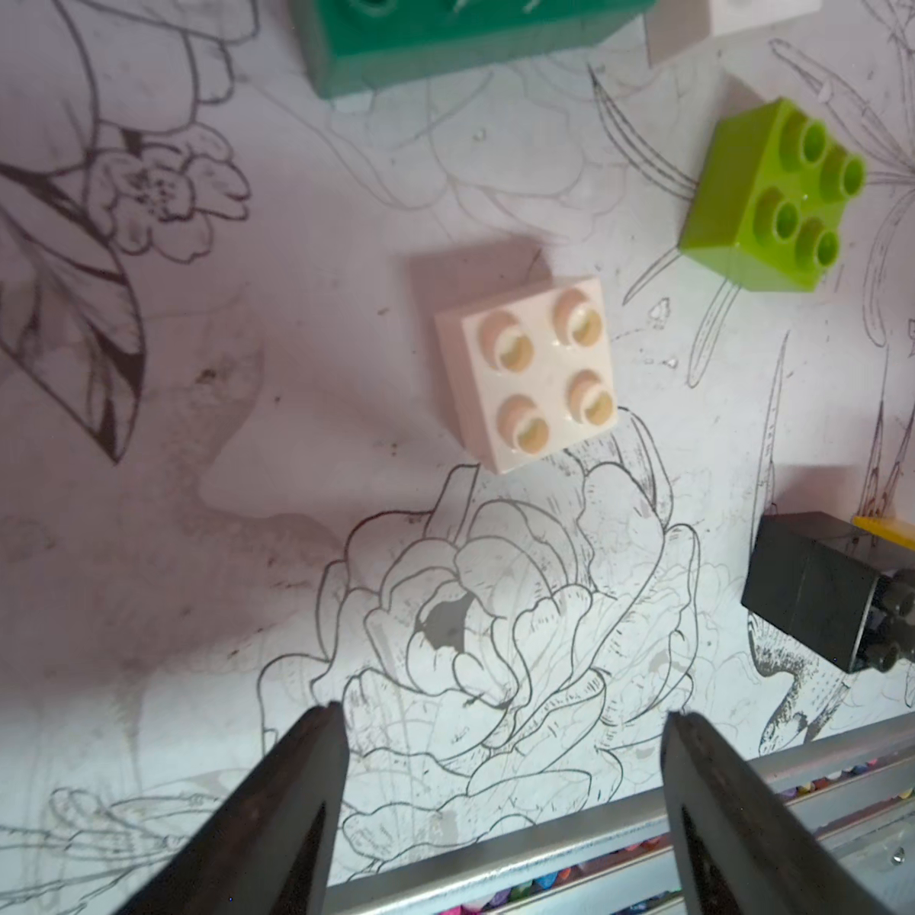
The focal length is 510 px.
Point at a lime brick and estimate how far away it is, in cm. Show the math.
Pixel: (784, 179)
Endpoints: (703, 171), (839, 220)
Span in pixels = √((839 - 703)² + (220 - 171)²) = 145 px
Physical span ≈ 3.6 cm
Depth = focal length × physical span / span in pixels = 510 × 3.6 / 145 = 12.7 cm
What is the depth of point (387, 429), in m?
0.115
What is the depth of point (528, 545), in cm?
13.9
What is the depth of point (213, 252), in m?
0.093
